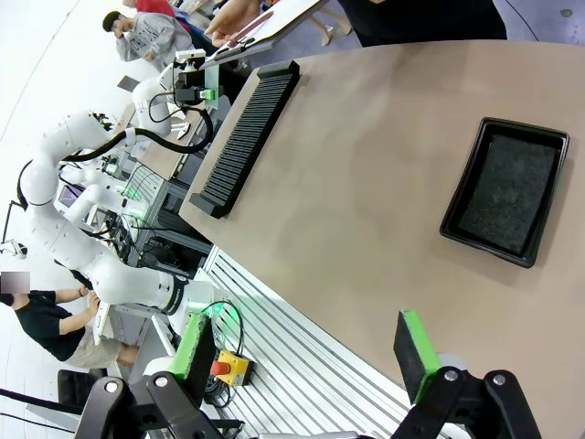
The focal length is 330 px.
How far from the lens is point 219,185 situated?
0.899 metres

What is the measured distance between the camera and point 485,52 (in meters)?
0.461

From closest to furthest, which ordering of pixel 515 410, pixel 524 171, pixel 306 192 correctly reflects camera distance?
pixel 515 410 → pixel 524 171 → pixel 306 192

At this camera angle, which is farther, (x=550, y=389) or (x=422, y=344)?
(x=550, y=389)

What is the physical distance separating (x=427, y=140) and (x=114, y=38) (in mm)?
4544

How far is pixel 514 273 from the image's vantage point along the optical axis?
342mm

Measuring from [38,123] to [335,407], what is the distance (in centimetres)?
445.9

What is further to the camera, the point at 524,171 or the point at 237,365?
the point at 237,365

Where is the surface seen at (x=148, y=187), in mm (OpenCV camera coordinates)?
(-958, -250, 2037)

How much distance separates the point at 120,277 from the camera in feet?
2.637

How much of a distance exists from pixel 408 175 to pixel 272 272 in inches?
12.69

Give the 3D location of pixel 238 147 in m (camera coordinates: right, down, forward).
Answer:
(-0.156, -0.221, 0.911)

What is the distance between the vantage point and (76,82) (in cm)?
329.1

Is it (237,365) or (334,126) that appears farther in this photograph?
(237,365)

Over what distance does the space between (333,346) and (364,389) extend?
0.123 meters

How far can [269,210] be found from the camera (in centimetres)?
73.9

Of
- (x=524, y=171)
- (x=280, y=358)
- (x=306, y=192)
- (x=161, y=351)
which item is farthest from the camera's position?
(x=161, y=351)

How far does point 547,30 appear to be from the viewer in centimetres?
108.1

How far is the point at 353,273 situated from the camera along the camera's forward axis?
1.708 feet

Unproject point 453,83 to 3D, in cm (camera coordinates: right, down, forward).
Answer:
(28.2, -25.0, 49.6)

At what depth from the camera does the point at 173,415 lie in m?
0.079

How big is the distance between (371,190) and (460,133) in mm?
180

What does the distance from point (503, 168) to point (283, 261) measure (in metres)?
0.428
